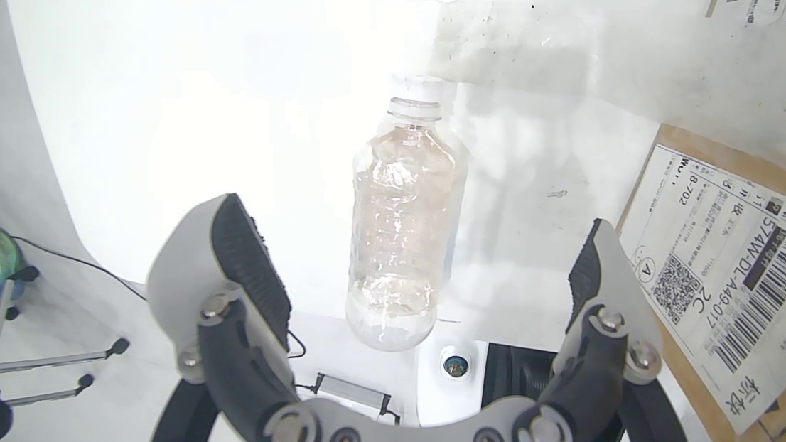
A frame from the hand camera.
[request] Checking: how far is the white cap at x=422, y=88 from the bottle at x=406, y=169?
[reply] It's about 4.3 centimetres.
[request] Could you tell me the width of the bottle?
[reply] Approximately 5.8 centimetres.
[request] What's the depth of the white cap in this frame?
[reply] Looks like 17.8 centimetres.
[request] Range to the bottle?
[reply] Close to 18.7 centimetres.
